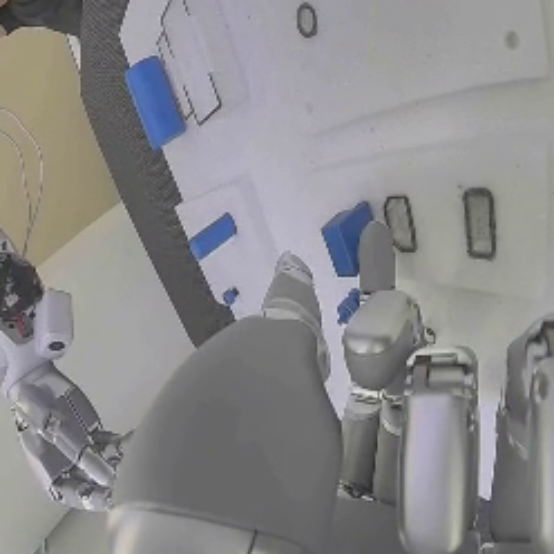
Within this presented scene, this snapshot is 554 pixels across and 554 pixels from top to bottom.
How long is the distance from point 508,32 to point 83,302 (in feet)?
5.039

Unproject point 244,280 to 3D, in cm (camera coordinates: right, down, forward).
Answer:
(-2.9, 0.2, 27.2)

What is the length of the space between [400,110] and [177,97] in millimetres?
190

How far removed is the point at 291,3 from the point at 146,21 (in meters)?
0.180

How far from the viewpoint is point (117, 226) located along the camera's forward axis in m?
1.339

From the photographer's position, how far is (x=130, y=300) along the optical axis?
4.621ft

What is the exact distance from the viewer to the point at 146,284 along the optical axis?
4.765 feet

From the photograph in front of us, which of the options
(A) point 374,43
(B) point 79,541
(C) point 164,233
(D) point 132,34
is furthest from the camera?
(B) point 79,541

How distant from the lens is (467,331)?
0.125 meters

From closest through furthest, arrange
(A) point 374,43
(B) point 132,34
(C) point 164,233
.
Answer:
(A) point 374,43
(B) point 132,34
(C) point 164,233

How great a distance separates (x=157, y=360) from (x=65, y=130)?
0.983 metres

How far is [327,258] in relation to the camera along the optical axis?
183 mm

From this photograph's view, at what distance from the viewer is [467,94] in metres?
0.084

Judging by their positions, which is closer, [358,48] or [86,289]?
[358,48]

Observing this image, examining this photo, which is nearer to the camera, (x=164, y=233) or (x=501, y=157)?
(x=501, y=157)

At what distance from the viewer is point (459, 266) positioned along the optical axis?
11.2 cm

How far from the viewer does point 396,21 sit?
8.8 cm

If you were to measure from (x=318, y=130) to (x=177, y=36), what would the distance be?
0.361 feet

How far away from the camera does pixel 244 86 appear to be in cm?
17.0

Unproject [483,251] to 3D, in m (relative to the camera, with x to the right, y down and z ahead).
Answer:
(0.078, -0.010, 0.099)

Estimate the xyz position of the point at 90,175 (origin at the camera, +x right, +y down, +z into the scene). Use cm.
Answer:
(-84.7, -38.2, 124.5)

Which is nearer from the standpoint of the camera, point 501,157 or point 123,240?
point 501,157

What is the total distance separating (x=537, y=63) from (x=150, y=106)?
0.811 feet
